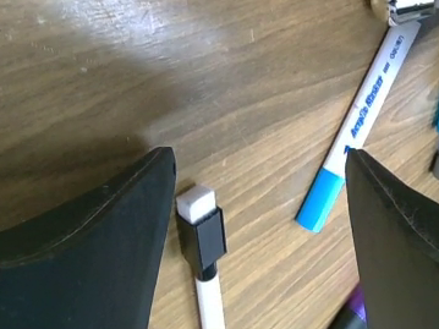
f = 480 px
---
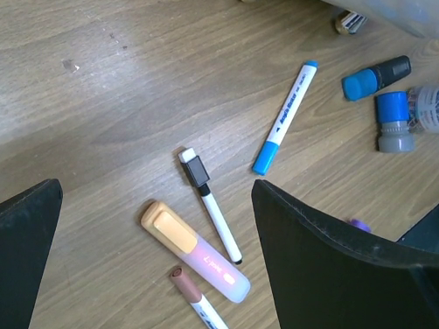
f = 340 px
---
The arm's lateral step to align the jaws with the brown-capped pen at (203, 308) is 0.033 m to the right.
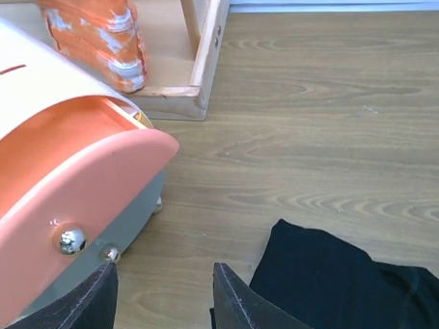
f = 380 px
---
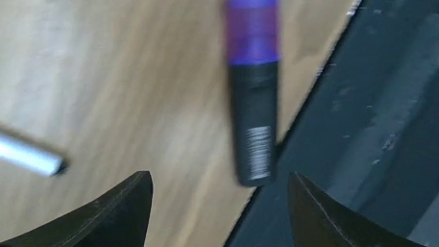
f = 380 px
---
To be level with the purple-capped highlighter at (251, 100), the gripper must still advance 0.056 m.
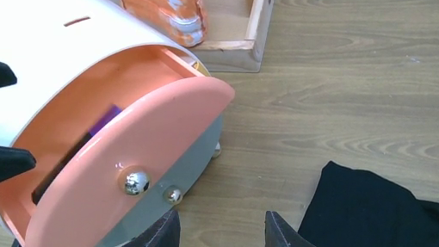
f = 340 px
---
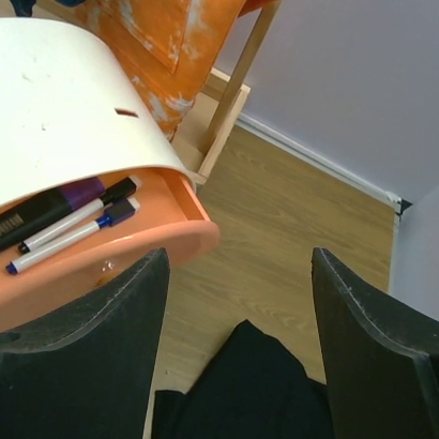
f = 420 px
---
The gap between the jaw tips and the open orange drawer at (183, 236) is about 0.164 m.
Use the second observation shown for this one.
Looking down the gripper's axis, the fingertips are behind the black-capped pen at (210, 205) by 0.060 m.
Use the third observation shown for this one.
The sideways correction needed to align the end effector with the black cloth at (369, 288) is 0.199 m to the right.
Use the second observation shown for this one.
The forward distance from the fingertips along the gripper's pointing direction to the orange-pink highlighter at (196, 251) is 0.025 m.
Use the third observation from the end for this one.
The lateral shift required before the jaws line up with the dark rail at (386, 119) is 0.100 m to the right.
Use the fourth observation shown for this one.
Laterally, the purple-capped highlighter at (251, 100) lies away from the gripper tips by 0.015 m to the right.
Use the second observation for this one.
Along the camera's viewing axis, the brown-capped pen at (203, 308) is 0.277 m out.
